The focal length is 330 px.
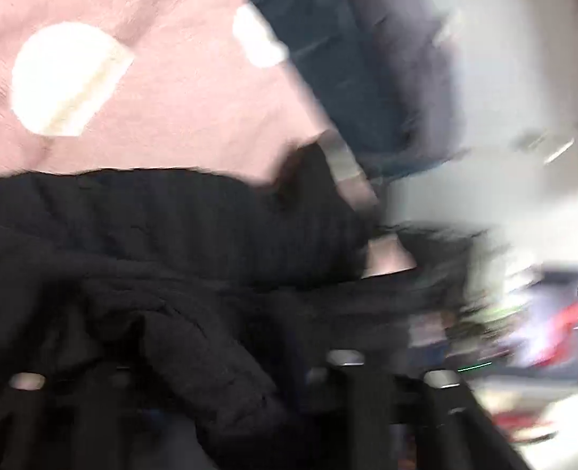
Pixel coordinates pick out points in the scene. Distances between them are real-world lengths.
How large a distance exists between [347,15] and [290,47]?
16.5cm

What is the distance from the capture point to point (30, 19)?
9.4 centimetres

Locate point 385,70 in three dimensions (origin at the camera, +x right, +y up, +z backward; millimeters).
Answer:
(210, 327, -587)

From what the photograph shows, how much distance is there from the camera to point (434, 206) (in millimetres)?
1384

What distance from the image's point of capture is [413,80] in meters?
0.586

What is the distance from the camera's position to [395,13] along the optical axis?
51.6 centimetres

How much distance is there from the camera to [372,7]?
0.512 m

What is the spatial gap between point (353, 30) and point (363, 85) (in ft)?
0.407

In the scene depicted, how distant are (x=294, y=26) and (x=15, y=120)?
66.3 cm

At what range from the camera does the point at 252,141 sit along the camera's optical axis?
0.252 metres

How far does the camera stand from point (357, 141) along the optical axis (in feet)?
2.521

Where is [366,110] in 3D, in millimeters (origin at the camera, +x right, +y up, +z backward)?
(183, 275, -687)

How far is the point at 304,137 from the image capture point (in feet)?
1.071

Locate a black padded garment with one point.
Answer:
(130, 238)
